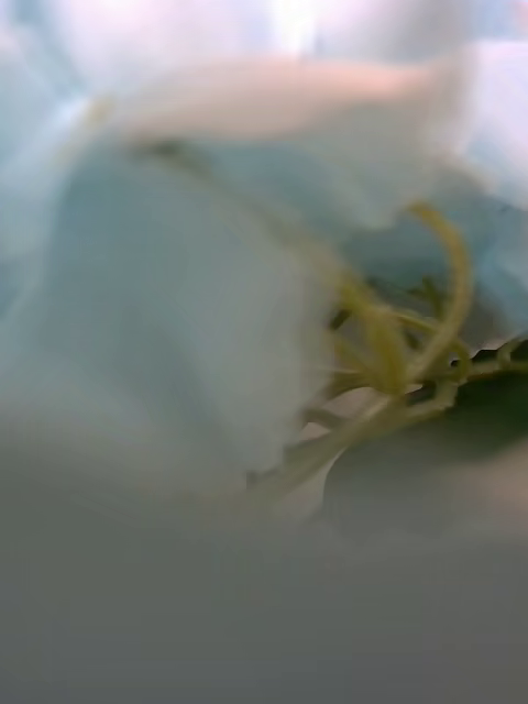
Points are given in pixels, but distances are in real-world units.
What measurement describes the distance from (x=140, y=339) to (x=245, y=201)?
26 mm

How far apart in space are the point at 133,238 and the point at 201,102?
21 millimetres

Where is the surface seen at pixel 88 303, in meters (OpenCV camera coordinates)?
(-0.026, -0.007, 0.064)

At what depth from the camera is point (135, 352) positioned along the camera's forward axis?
65 mm

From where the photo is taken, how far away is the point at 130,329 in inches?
2.55

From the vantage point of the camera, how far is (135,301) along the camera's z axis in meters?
0.06

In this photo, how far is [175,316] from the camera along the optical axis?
0.208ft

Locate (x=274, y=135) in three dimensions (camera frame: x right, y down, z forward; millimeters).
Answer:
(2, -30, 59)

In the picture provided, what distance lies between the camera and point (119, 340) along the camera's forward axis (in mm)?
65

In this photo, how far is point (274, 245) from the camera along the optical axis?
63 mm

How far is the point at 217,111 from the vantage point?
5.9 cm

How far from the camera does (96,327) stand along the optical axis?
0.212 feet

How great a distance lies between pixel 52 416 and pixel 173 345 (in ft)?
0.07

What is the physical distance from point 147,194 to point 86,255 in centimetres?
1.3

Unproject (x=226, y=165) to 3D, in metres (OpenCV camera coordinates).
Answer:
(-0.005, -0.026, 0.060)

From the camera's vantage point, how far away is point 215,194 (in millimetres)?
62
